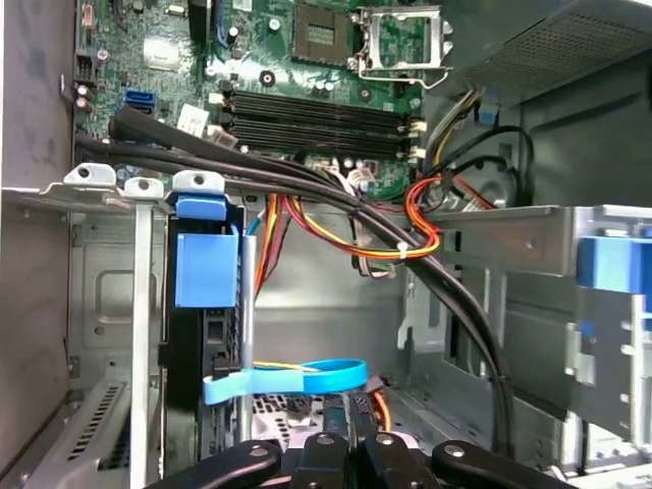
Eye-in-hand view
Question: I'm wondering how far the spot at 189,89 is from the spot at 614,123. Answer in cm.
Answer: 29.3 cm.

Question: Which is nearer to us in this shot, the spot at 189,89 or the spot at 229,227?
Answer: The spot at 229,227.

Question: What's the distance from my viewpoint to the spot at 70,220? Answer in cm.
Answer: 26.3 cm.

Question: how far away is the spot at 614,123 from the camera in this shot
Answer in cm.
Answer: 27.7 cm.

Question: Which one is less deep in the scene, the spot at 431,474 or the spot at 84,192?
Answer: The spot at 431,474.

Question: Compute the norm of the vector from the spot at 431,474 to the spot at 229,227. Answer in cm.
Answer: 10.5 cm.

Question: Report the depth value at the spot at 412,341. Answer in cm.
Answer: 28.2 cm.

